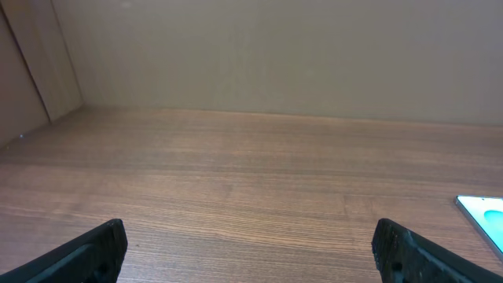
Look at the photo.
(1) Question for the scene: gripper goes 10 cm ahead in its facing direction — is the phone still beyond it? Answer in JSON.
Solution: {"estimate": true}
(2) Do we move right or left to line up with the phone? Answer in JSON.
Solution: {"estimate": "right"}
